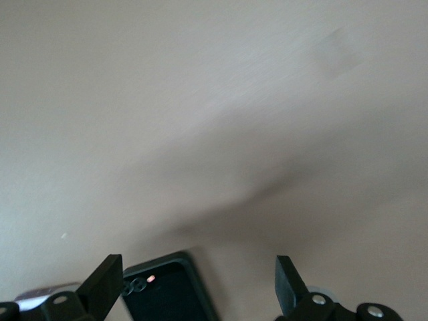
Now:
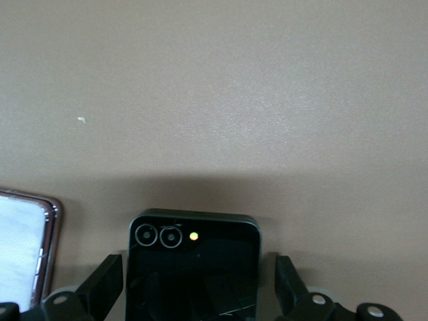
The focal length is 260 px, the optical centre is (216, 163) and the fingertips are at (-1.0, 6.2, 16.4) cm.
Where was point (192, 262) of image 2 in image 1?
[156, 293]
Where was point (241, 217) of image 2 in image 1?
[174, 255]
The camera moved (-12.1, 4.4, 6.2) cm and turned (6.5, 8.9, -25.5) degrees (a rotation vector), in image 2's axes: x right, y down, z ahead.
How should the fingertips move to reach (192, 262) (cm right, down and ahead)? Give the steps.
In image 1: (156, 293)
Lens distortion: small
Corrected for the turn = (156, 293) rotated by (-6.5, -8.9, 25.5) degrees = (42, 288)
Disparity in x = 42 - 192 = -150 px
Pixels from centre = 42 - 216 = -174 px
Depth = (focal length · move right - pixels from centre · move ahead) / disparity = (260 · (-12.1) - (-174) · 6.2) / (-150) = (-3146 - (-1078.8)) / (-150) = -2067.2 / (-150) = 13.8 cm
Right of the camera = (x - centre x) · depth / focal length = (192 - 216) · 13.8 / 260 = -1.3 cm
Down from the camera = (y - centre y) · depth / focal length = (262 - 163) · 13.8 / 260 = 5.3 cm
From the fingertips = (right, down, depth) - fingertips = (-1.3, 5.3, 13.8) - (-1.0, 6.2, 16.4) = (-0.3, -0.9, -2.6) cm
Between the fingers? maybe
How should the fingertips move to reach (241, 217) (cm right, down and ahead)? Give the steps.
In image 1: (174, 255)
Lens distortion: small
Corrected for the turn = (174, 255) rotated by (-6.5, -8.9, 25.5) degrees = (83, 255)
Disparity in x = 83 - 241 = -158 px
Pixels from centre = 83 - 216 = -133 px
Depth = (focal length · move right - pixels from centre · move ahead) / disparity = (260 · (-12.1) - (-133) · 6.2) / (-158) = (-3146 - (-824.6)) / (-158) = -2321.4 / (-158) = 14.7 cm
Right of the camera = (x - centre x) · depth / focal length = (241 - 216) · 14.7 / 260 = 1.4 cm
Down from the camera = (y - centre y) · depth / focal length = (217 - 163) · 14.7 / 260 = 3.1 cm
From the fingertips = (right, down, depth) - fingertips = (1.4, 3.1, 14.7) - (-1.0, 6.2, 16.4) = (2.4, -3.1, -1.7) cm
Between the fingers? no
